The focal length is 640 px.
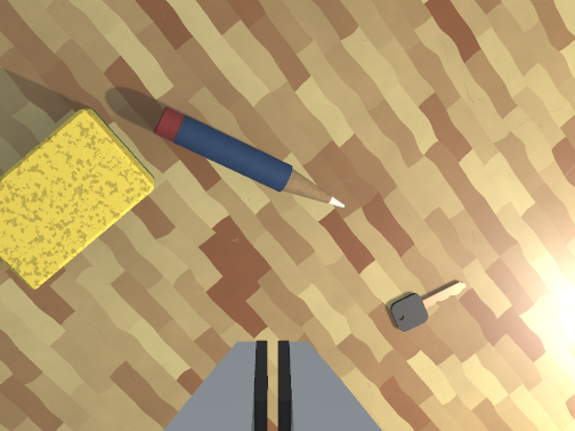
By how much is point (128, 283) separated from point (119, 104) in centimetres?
11.5

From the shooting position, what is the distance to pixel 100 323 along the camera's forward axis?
0.42m

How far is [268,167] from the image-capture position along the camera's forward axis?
40.0cm

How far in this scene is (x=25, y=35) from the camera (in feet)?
1.24

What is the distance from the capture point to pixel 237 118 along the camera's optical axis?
40.9 centimetres

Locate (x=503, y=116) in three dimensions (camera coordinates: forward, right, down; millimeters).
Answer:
(441, 148, -68)

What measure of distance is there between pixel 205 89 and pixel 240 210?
0.08 metres

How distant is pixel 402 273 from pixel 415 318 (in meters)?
0.04

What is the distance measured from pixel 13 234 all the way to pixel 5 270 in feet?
0.17

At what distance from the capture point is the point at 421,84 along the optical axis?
1.399 ft

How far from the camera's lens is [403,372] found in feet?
1.53

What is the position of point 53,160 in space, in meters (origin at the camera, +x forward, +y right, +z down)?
(0.357, -0.132, -0.031)

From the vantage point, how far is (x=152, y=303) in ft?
1.39

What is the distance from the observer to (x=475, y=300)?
465 mm
